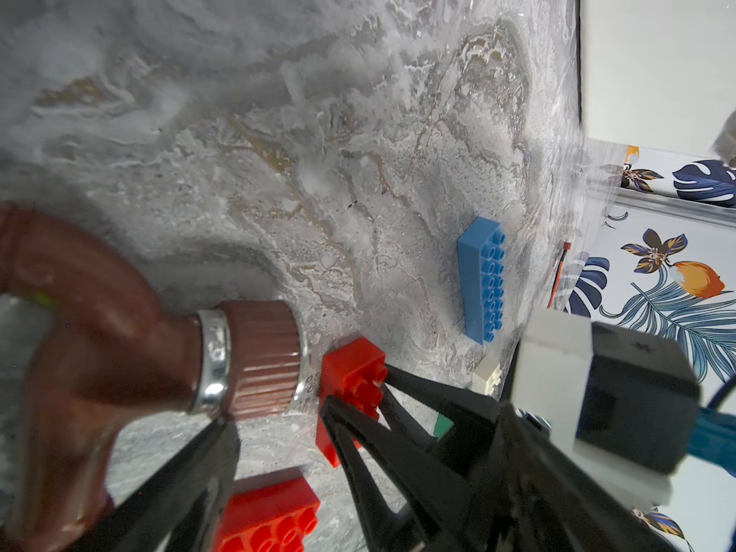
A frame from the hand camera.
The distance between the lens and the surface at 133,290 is 3.1 in.
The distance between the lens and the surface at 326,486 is 9.0 in.
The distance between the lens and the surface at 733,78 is 8.2 in.
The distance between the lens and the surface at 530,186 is 11.8 in.
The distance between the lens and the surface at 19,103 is 2.7 in.
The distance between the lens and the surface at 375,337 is 7.9 in.
